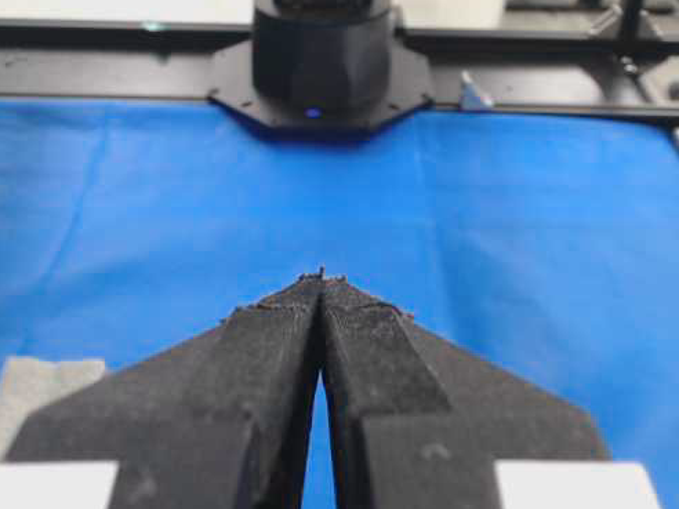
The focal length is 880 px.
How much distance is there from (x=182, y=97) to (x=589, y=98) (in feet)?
1.128

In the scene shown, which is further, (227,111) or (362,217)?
(227,111)

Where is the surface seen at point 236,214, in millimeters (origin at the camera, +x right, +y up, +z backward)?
(-69, 27, -591)

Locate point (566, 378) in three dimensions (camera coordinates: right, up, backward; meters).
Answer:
(0.033, -0.018, -0.128)

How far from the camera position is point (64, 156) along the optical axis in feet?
2.128

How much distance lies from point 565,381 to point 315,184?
0.504 meters

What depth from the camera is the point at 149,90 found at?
2.409 ft

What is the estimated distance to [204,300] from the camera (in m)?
0.513

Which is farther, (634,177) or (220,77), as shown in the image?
(220,77)

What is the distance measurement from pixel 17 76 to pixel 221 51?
17.7 cm

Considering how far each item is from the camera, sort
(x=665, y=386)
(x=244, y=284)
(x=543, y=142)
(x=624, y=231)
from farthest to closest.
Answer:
(x=543, y=142) > (x=624, y=231) > (x=244, y=284) > (x=665, y=386)

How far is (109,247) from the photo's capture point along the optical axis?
1.817ft

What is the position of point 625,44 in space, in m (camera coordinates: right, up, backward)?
(0.271, 0.199, -0.842)

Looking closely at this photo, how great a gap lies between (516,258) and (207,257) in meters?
0.194

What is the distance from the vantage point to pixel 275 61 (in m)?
0.680

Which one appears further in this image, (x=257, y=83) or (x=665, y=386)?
(x=257, y=83)

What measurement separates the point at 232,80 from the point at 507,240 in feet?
0.922

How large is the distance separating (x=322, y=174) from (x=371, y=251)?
102 millimetres

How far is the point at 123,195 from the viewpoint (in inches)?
23.83

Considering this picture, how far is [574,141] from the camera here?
694 millimetres

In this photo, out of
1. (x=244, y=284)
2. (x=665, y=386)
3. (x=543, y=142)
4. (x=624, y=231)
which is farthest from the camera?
(x=543, y=142)

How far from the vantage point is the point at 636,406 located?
105 mm

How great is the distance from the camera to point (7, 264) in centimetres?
53.6
